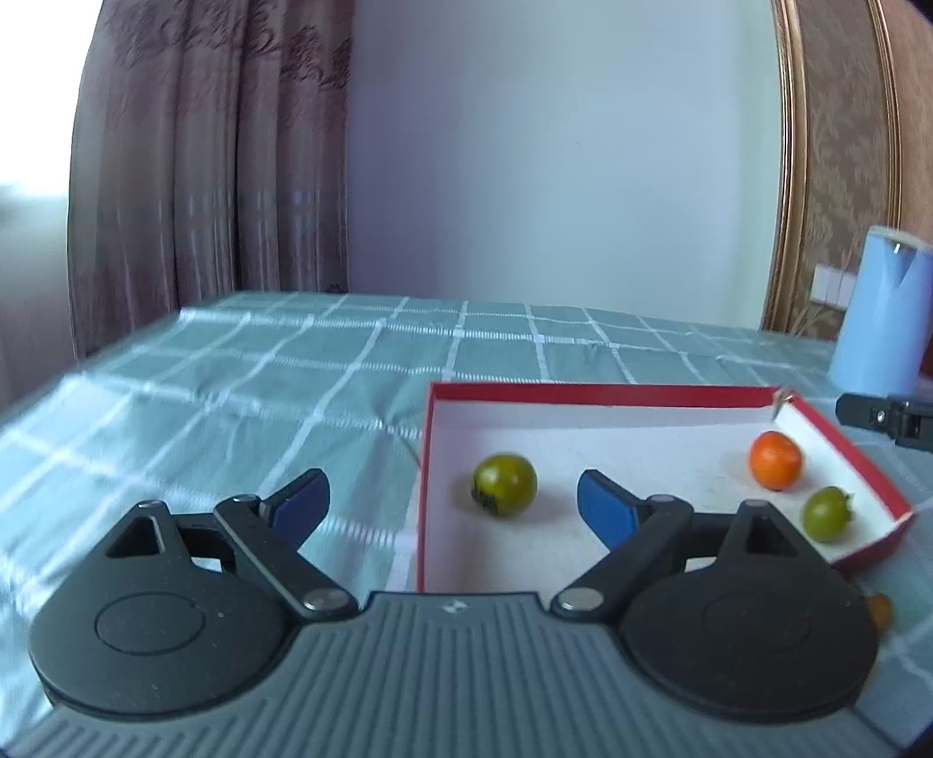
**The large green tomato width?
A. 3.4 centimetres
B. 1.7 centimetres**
A

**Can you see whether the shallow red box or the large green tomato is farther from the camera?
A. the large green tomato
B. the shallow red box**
B

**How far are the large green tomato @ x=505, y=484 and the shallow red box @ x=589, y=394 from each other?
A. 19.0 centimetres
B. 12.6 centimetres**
B

